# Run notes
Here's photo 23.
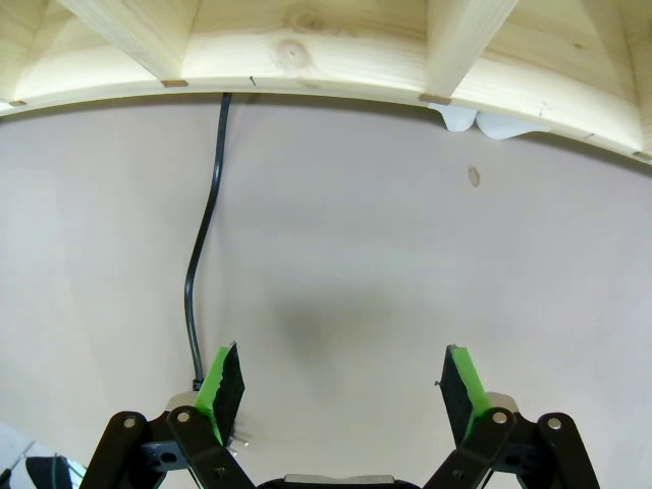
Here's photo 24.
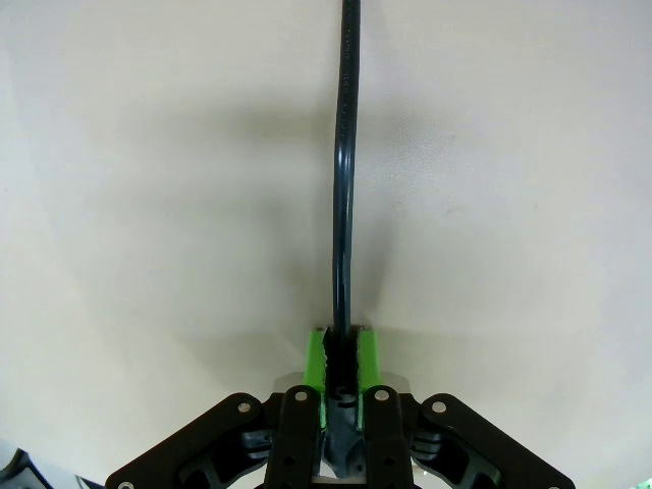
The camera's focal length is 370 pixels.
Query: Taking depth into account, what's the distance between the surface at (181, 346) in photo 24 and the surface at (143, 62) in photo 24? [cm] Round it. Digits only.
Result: 13
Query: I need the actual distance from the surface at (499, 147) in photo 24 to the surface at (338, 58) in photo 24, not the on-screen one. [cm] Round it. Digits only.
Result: 7
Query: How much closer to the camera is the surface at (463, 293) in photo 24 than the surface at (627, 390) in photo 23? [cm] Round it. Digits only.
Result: 13
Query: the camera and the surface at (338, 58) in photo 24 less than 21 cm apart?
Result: Yes
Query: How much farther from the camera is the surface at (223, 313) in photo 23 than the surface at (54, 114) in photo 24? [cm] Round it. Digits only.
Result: 17
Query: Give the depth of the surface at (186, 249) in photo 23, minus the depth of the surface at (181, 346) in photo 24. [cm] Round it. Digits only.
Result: 14
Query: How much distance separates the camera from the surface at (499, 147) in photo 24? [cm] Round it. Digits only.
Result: 13
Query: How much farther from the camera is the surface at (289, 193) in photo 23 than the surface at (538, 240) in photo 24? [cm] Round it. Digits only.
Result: 15
